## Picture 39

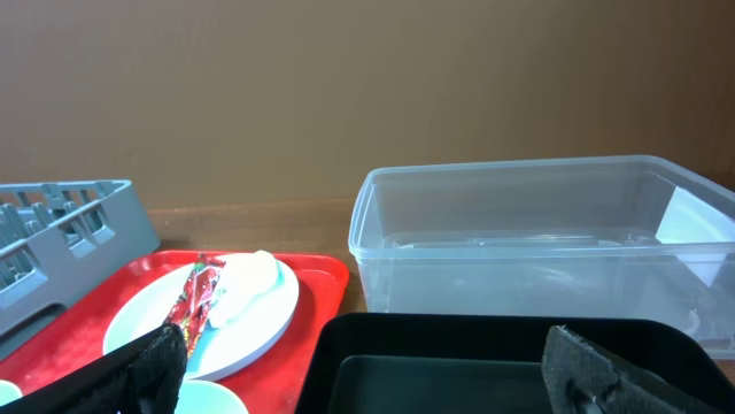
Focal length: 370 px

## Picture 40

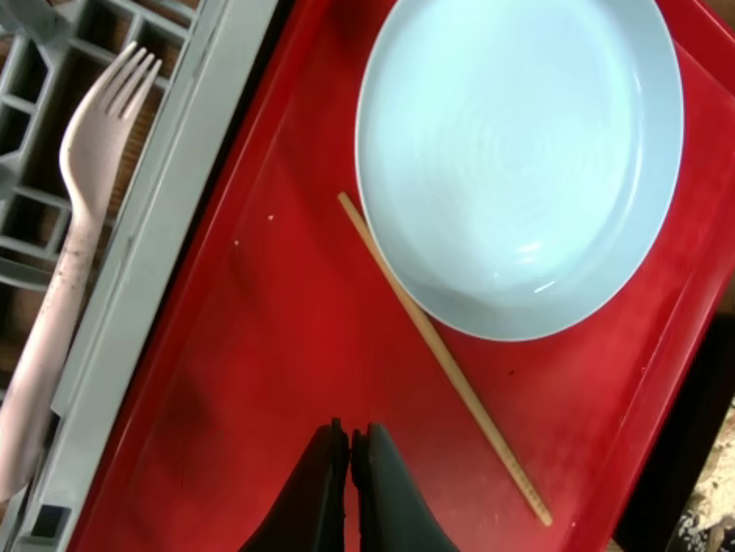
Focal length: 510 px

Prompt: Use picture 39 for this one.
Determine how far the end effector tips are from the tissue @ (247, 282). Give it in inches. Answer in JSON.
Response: {"estimate_in": 13.7}

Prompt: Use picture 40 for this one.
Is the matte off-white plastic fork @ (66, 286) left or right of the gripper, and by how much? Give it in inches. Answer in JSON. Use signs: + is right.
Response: {"right_in": -3.7}

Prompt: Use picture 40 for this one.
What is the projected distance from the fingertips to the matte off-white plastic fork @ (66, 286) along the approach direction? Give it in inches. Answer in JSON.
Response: {"estimate_in": 2.9}

